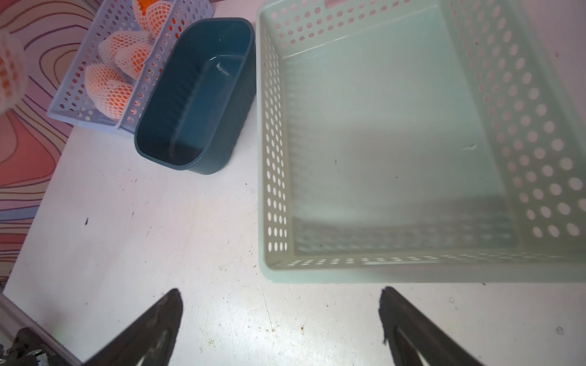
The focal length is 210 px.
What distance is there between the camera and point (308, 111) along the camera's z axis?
0.316 meters

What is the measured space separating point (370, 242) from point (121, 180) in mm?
474

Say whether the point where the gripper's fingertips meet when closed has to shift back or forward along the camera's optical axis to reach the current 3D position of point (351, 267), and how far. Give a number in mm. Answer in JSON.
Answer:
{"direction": "forward", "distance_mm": 80}

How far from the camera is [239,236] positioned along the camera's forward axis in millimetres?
304

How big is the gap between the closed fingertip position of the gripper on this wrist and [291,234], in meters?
0.184

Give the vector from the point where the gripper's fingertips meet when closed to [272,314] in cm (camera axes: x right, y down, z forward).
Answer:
(-1.4, 10.7, 16.8)

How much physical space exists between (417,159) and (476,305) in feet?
0.499

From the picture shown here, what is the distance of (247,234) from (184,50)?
0.331 meters

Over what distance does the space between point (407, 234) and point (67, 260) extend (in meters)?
0.608

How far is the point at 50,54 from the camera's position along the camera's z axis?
0.535 meters

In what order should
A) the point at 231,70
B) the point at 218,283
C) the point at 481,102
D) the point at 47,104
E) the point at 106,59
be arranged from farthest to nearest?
the point at 47,104 → the point at 106,59 → the point at 231,70 → the point at 218,283 → the point at 481,102

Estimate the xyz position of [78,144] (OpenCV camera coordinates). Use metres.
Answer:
(-0.501, -0.087, 0.502)

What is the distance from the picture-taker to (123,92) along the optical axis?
15.50 inches

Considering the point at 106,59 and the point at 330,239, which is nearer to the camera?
the point at 330,239

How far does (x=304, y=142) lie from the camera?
304mm

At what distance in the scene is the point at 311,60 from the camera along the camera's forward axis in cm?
33.8

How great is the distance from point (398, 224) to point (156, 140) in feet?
1.309

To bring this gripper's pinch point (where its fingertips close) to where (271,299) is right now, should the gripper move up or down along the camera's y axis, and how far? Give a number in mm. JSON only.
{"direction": "down", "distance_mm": 92}

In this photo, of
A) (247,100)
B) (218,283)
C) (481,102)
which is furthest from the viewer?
(247,100)

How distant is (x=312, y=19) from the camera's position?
304 millimetres

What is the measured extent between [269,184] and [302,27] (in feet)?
0.786

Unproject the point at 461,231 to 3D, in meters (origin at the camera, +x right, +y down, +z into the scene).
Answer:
(0.193, 0.049, 0.220)

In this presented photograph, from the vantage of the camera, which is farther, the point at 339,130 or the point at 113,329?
the point at 113,329

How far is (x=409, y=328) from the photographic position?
0.243 feet

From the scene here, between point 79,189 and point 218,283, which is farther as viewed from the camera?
point 79,189

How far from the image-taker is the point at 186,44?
37.4 centimetres

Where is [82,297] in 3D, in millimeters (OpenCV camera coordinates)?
(-365, 196, 374)
